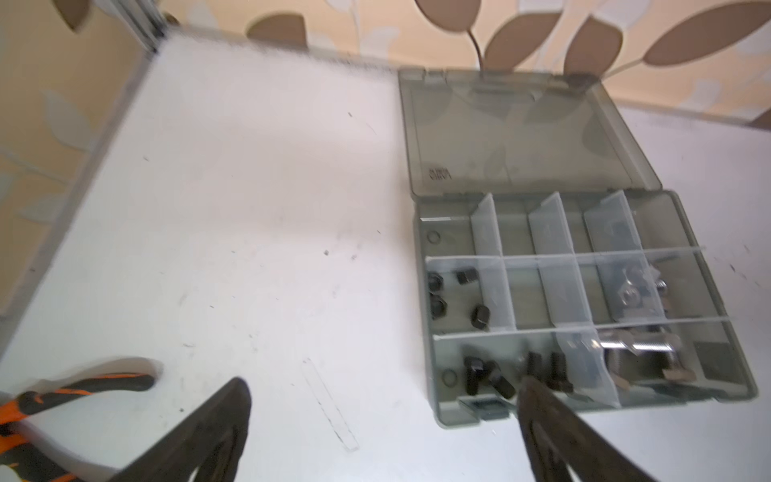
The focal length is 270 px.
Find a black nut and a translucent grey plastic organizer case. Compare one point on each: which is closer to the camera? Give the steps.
Black nut: pixel (480, 315), depth: about 27.5 cm
Translucent grey plastic organizer case: pixel (544, 206), depth: about 30.3 cm
Comparison: 27.5 < 30.3
Closer: black nut
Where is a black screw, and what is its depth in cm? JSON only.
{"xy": [558, 382], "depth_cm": 26.1}
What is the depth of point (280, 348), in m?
0.273
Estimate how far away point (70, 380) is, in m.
0.251
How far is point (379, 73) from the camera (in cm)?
39.6
